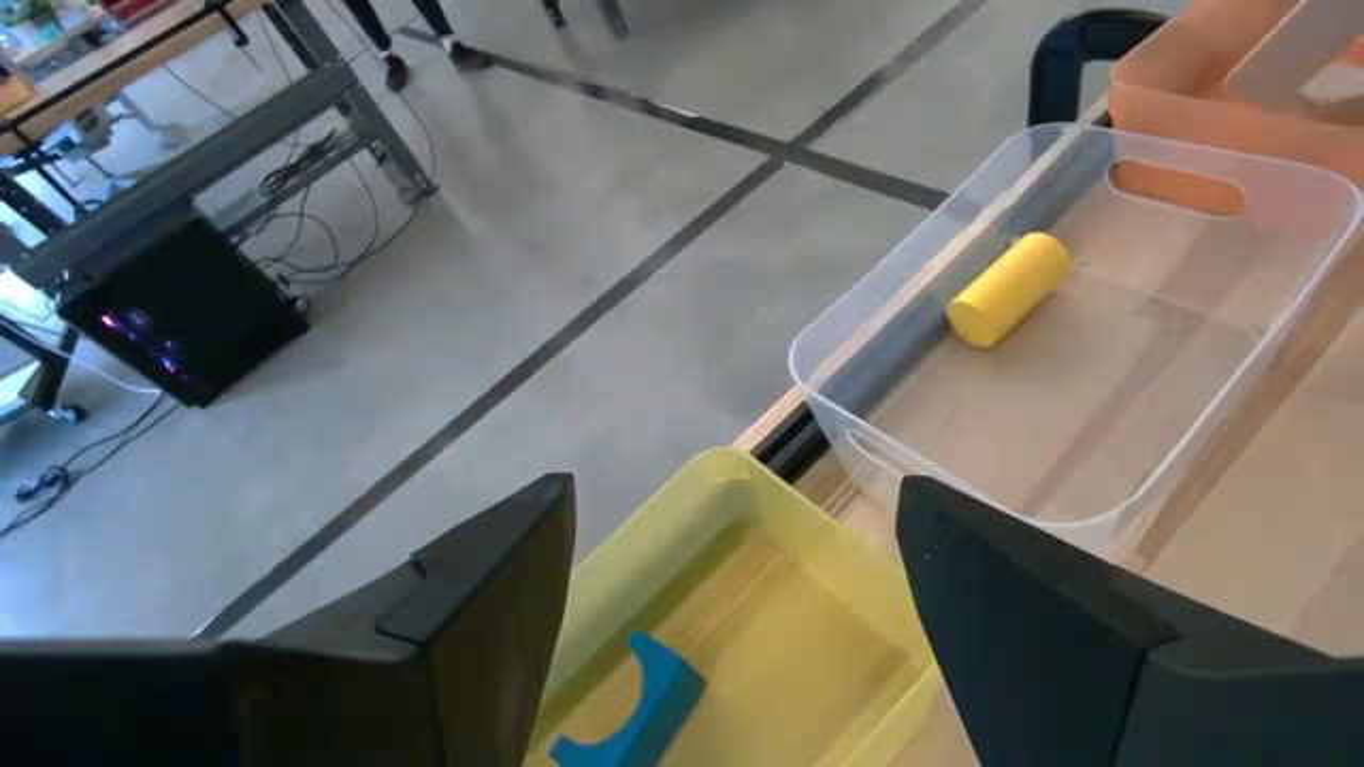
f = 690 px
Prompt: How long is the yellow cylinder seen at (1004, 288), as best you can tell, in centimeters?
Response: Maybe 6.9 centimeters.

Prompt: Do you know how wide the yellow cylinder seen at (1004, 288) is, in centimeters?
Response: 3.1 centimeters or so.

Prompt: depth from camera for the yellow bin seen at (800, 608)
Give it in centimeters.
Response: About 30.8 centimeters from the camera.

